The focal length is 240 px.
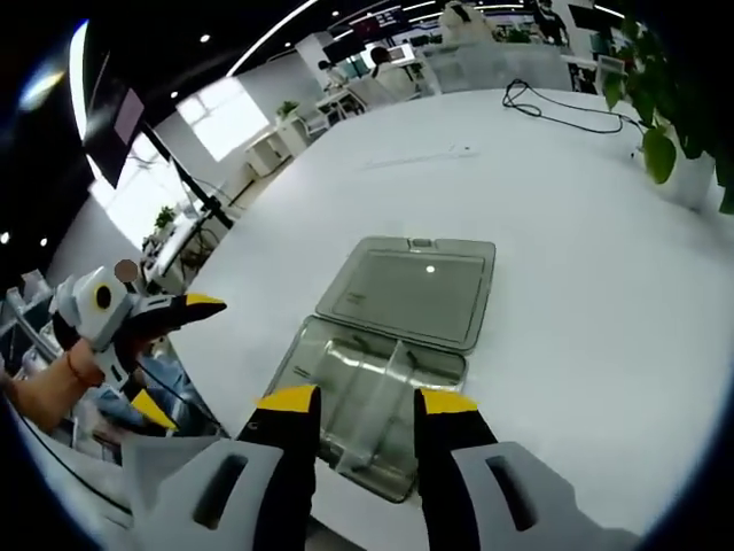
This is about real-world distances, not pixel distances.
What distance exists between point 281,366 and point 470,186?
1.132 feet

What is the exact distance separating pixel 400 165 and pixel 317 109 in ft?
10.588

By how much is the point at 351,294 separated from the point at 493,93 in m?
0.870

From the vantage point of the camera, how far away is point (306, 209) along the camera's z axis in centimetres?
50.6

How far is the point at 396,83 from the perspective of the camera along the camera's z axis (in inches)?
60.33

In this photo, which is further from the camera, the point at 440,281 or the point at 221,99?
the point at 221,99

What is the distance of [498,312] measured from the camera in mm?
202

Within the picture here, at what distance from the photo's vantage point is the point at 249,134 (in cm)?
399.5

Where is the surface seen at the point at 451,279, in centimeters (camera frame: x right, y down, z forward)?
(7.9, -0.1, 22.0)

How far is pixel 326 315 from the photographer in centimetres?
23.9

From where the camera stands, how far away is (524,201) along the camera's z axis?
0.854ft

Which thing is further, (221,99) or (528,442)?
(221,99)

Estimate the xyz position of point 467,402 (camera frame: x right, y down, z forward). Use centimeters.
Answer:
(4.6, 5.6, 9.5)

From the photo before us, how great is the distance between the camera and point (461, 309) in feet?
0.637

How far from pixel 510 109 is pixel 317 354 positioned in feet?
2.375

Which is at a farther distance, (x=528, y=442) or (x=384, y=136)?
(x=384, y=136)

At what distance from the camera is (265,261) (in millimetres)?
452

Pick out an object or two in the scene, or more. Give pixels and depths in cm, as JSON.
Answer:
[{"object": "divider", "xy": [390, 367], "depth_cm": 16.7}]
